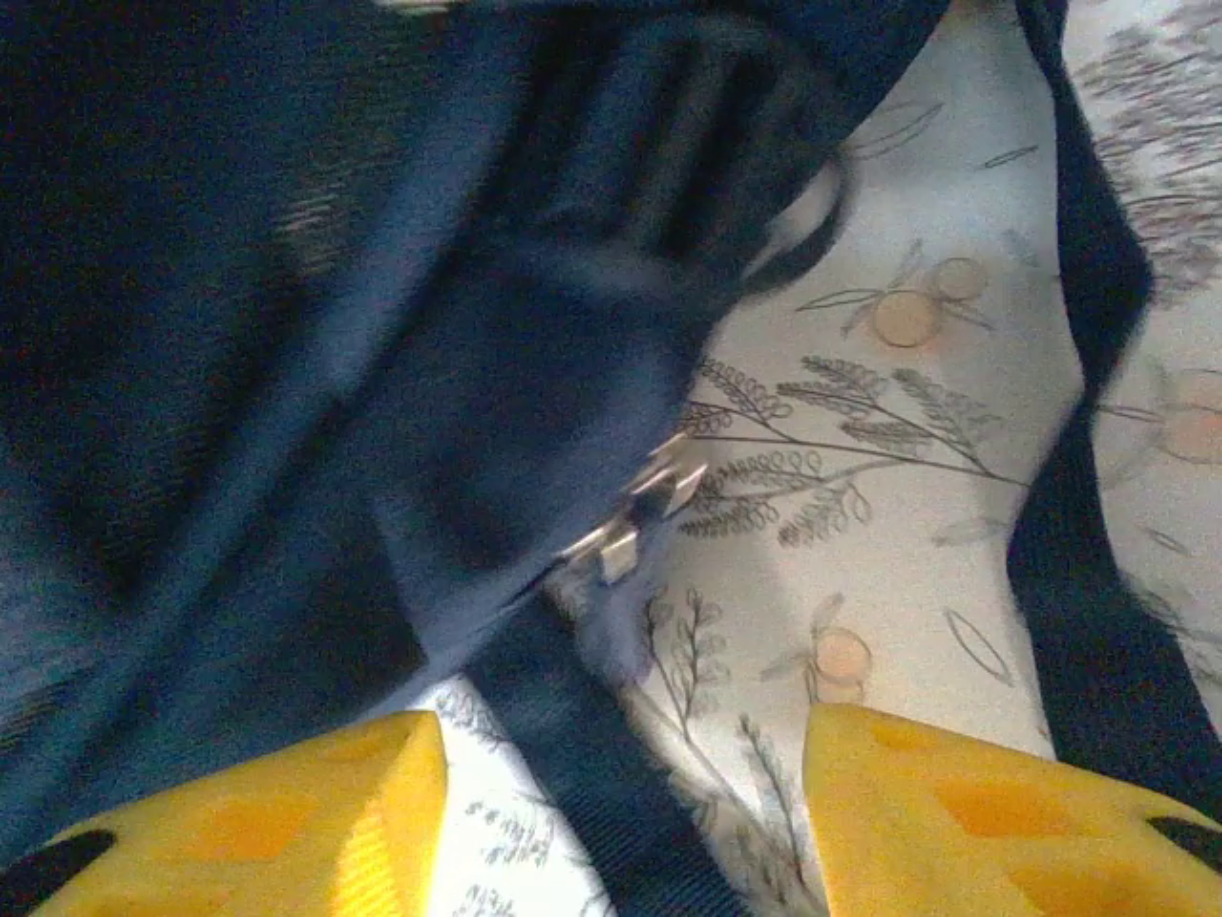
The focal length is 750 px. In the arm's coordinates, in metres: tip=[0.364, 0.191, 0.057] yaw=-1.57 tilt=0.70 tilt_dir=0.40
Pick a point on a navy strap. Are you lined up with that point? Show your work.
Navy strap: pixel (583, 755)
Spot straight below the gripper: (697, 701)
Offset right in the image ≈ -0.022 m
Offset up in the image ≈ -0.010 m
Image right, in the arm's axes = (cos(yaw), sin(yaw)) = (cos(-1.57), sin(-1.57)) = (0.001, -1.000)
Image up, in the arm's axes = (-sin(yaw), cos(yaw)) = (1.000, 0.001)
Move = offset right × image right + offset up × image up = -0.022 × (0.001, -1.000) + (-0.010) × (1.000, 0.001) = (-0.010, 0.022) m
Target = tip + move = (0.364, 0.191) + (-0.010, 0.022) = (0.354, 0.213) m
Length of the move = √((-0.010)² + 0.022²) = 0.024 m
Lined up (within 0.02 m)? 0.024 ≥ 0.02, so no
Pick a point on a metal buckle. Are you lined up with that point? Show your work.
Metal buckle: pixel (640, 505)
Spot straight below the gripper: (697, 701)
Offset right in the image ≈ -0.008 m
Offset up in the image ≈ 0.035 m
Image right, in the arm's axes = (cos(yaw), sin(yaw)) = (cos(-1.57), sin(-1.57)) = (0.001, -1.000)
Image up, in the arm's axes = (-sin(yaw), cos(yaw)) = (1.000, 0.001)
Move = offset right × image right + offset up × image up = -0.008 × (0.001, -1.000) + 0.035 × (1.000, 0.001) = (0.035, 0.008) m
Target = tip + move = (0.364, 0.191) + (0.035, 0.008) = (0.399, 0.199) m
Length of the move = √(0.035² + 0.008²) = 0.036 m
Lined up (within 0.02 m)? 0.036 ≥ 0.02, so no
